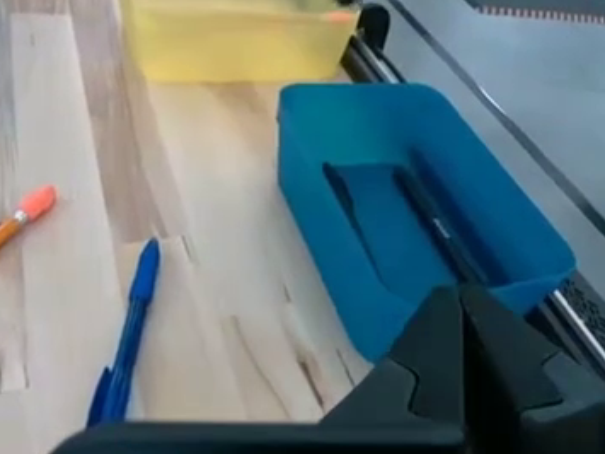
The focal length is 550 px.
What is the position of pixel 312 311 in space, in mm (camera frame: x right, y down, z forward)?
(7, 48, 321)

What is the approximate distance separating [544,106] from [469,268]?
2.296 m

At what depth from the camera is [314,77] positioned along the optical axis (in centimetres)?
49.7

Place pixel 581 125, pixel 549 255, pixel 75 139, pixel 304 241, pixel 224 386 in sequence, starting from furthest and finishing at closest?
pixel 581 125 → pixel 75 139 → pixel 304 241 → pixel 549 255 → pixel 224 386

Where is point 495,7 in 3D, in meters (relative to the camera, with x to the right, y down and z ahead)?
(1.136, -1.298, 3.096)

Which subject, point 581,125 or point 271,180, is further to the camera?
point 581,125

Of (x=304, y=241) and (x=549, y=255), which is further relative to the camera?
(x=304, y=241)

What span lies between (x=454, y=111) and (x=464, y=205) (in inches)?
2.62

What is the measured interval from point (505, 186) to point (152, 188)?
8.86 inches

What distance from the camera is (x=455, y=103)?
2.196m

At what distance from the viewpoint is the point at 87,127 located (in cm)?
39.8

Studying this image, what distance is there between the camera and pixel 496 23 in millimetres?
2938

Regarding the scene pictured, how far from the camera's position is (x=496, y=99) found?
230.3 cm

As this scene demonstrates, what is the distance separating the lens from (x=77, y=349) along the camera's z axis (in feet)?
0.929

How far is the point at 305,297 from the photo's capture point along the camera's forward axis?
327 mm

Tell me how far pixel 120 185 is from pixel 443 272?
215mm

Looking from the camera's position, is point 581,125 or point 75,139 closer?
point 75,139

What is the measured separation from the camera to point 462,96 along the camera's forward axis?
88.93 inches

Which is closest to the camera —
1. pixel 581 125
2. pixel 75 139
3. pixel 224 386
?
pixel 224 386

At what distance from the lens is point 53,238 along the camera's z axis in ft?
1.076

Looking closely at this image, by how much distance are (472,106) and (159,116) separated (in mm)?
2005

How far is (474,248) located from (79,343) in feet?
0.793

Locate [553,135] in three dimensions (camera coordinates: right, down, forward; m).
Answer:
(1.047, -0.382, 2.174)
